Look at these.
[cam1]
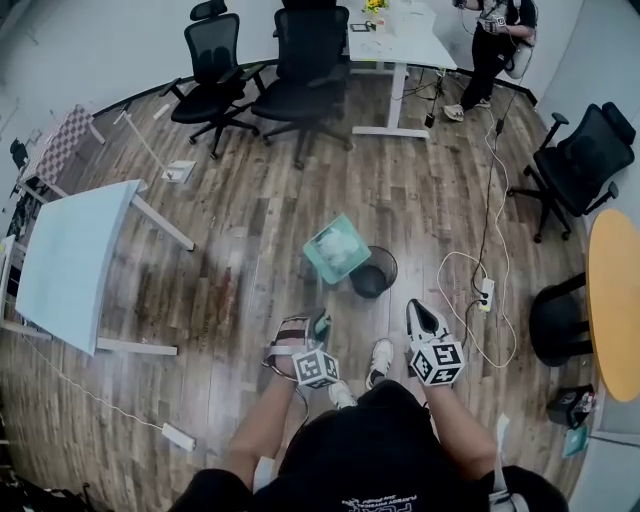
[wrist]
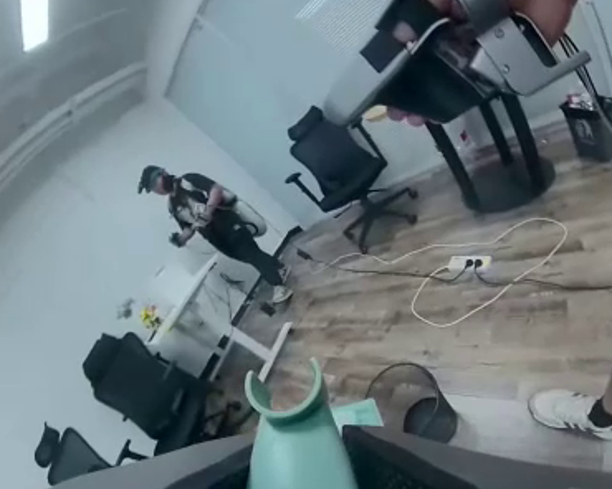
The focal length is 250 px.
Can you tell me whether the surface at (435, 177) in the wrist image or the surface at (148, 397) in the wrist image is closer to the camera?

surface at (148, 397) in the wrist image

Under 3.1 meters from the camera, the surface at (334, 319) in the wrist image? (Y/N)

Y

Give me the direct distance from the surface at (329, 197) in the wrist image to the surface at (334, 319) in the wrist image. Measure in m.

0.81

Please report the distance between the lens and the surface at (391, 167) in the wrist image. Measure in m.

2.19

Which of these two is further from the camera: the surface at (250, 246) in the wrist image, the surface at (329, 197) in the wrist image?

surface at (250, 246) in the wrist image

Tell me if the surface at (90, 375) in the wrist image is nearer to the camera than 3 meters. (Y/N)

Y

